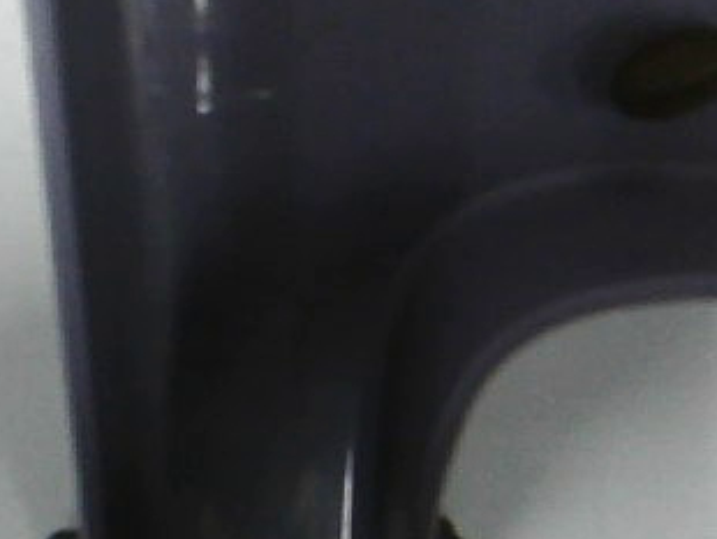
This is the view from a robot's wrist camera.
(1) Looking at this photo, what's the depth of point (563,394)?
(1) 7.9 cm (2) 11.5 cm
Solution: (2) 11.5 cm
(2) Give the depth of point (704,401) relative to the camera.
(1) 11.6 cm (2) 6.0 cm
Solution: (1) 11.6 cm
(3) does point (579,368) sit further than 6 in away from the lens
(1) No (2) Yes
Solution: (1) No
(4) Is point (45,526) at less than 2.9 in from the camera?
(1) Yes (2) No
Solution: (2) No
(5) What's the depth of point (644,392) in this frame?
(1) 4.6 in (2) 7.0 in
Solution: (1) 4.6 in
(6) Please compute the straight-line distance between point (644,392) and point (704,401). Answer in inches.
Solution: 0.2 in.
